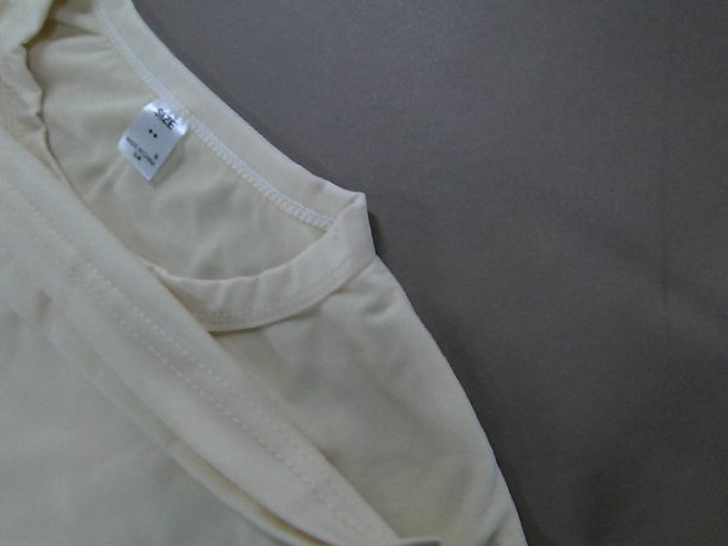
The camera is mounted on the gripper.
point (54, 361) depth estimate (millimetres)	208
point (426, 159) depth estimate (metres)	0.183
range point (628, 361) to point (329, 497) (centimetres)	9.4
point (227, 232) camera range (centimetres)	19.8
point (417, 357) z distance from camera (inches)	6.7
